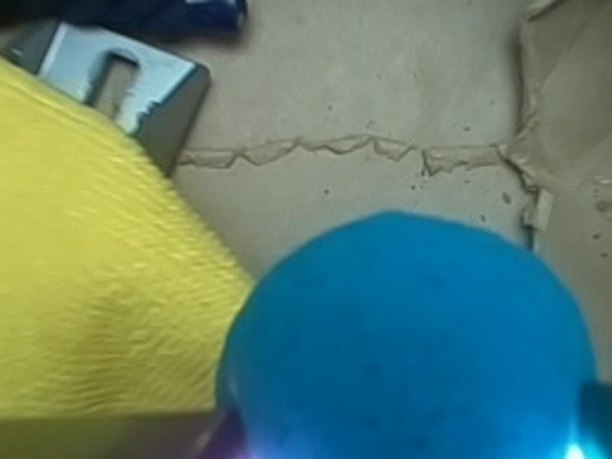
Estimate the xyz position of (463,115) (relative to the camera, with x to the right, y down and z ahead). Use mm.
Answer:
(41, -30, 204)

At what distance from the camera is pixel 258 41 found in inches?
8.10

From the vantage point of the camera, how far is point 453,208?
20.5 centimetres

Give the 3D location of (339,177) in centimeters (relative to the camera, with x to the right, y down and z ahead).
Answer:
(0.8, -1.4, 20.6)

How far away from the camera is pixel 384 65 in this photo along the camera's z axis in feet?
0.67

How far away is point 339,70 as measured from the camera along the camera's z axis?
0.21 meters

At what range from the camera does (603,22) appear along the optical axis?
0.19 meters

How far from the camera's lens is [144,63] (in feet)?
0.64

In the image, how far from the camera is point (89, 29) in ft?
0.64

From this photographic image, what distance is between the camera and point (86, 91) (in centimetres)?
19.8

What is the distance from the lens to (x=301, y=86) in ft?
0.68
